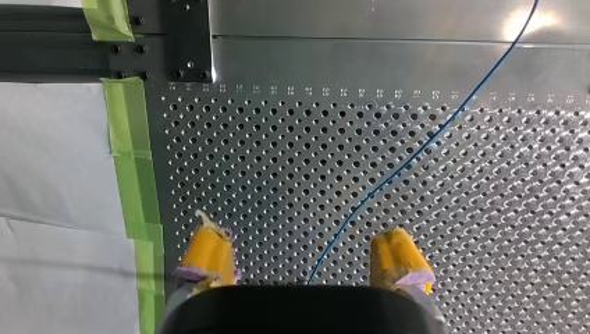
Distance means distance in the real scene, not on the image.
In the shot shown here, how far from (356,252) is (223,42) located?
30.5cm

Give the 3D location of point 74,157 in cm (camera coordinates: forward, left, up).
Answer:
(54.1, 28.6, 2.7)

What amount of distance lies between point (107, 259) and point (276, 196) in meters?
0.269

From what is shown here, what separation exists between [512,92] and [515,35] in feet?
0.192

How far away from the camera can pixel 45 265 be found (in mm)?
620

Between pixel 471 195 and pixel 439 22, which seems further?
pixel 471 195

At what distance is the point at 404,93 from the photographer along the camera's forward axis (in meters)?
0.464

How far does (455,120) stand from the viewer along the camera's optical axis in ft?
1.536

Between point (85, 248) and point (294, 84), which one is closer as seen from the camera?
point (294, 84)

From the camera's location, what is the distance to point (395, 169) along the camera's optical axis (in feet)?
1.633

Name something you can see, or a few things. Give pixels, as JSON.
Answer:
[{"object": "thin blue cable", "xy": [418, 149]}]

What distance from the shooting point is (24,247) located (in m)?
0.611

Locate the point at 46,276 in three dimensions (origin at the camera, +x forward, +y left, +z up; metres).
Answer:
(0.628, 0.374, -0.146)

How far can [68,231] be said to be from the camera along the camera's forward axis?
58.8 cm

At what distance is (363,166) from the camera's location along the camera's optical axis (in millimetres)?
500

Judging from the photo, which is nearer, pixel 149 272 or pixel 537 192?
pixel 537 192

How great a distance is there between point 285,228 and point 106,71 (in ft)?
0.944

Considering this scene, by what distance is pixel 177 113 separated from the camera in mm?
501
